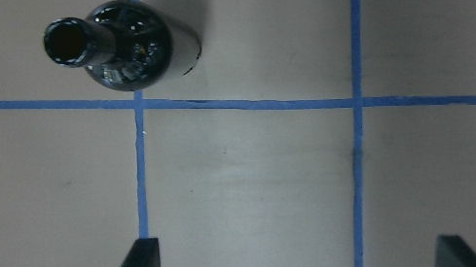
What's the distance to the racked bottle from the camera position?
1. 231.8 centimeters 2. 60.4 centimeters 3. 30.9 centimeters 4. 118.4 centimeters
3

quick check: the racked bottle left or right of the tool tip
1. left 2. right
1

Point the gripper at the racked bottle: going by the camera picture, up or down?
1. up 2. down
1

